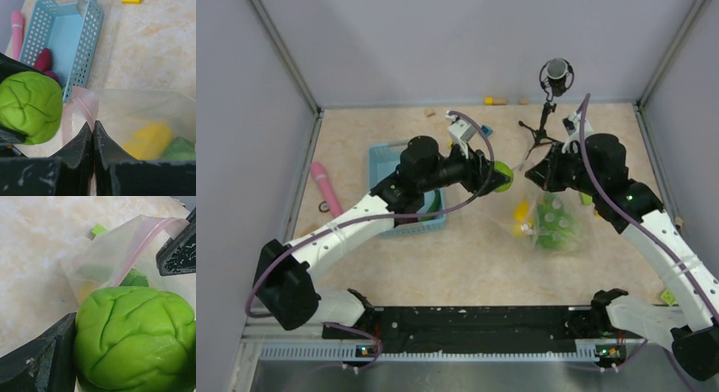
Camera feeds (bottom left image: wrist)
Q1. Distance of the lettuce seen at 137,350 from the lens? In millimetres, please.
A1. 112 mm

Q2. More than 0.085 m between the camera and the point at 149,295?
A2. yep

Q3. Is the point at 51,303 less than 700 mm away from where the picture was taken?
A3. yep

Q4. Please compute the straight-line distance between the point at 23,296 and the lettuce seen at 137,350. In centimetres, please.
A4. 34.8 cm

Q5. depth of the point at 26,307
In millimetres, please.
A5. 431 mm

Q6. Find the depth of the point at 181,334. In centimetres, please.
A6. 11.8 cm

